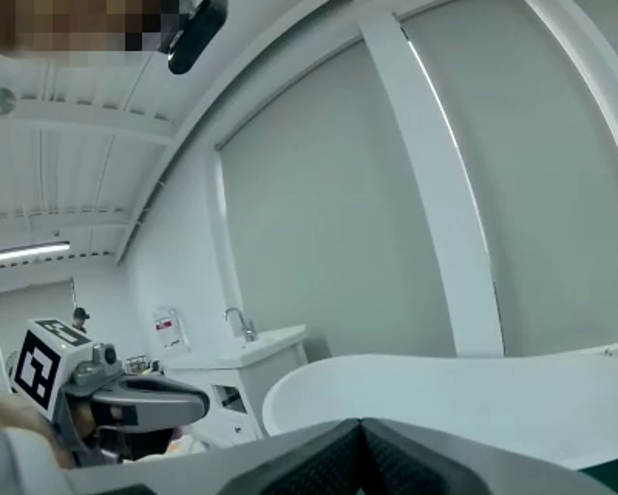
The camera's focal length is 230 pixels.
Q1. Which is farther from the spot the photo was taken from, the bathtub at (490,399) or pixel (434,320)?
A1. pixel (434,320)

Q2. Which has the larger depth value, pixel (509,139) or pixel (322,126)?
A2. pixel (322,126)

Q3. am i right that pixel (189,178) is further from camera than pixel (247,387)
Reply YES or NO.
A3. YES

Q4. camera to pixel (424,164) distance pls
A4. about 94.4 centimeters

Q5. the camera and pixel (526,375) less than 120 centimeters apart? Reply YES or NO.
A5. YES

